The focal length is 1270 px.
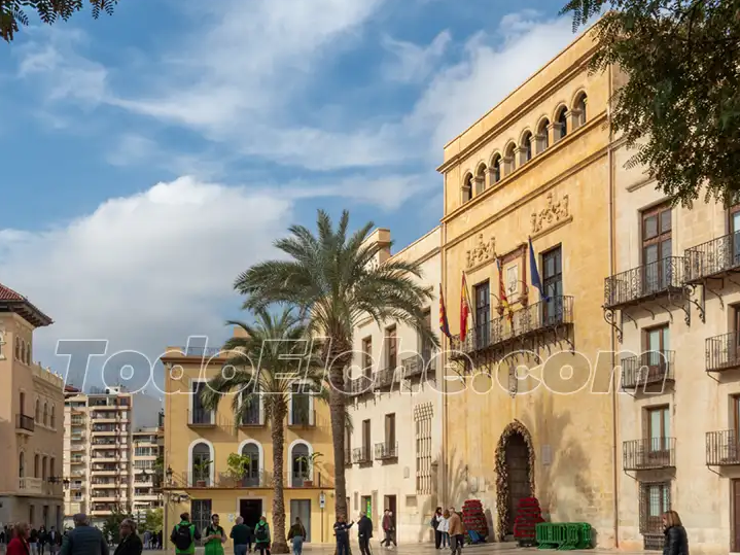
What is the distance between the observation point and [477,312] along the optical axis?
153ft

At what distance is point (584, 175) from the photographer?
1524 inches

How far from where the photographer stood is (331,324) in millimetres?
37012

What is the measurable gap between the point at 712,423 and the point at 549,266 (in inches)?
403

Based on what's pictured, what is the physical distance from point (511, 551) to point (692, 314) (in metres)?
9.22

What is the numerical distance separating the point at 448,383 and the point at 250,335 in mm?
7931

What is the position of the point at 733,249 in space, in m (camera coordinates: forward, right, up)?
(31.57, 9.01, 0.69)

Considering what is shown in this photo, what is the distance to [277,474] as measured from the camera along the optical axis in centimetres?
4678

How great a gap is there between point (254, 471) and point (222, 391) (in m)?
15.7

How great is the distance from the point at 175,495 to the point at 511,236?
2840 centimetres

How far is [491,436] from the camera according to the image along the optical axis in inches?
1750

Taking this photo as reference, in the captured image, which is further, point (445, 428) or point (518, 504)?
point (445, 428)

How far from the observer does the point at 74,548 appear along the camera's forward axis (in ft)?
48.6

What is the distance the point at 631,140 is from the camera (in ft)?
44.0

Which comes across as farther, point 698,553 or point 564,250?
point 564,250

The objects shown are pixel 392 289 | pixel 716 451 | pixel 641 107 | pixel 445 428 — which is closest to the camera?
pixel 641 107

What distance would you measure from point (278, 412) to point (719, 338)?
820 inches

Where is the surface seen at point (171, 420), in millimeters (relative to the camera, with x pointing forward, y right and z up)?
(65728, -10298, -7418)

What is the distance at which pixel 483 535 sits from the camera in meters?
43.0

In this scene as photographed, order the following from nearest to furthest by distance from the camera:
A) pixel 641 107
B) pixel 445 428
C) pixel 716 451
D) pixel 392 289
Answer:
pixel 641 107, pixel 716 451, pixel 392 289, pixel 445 428

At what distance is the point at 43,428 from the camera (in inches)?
3010

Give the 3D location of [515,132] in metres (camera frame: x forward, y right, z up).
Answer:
(44.12, 5.03, 5.03)
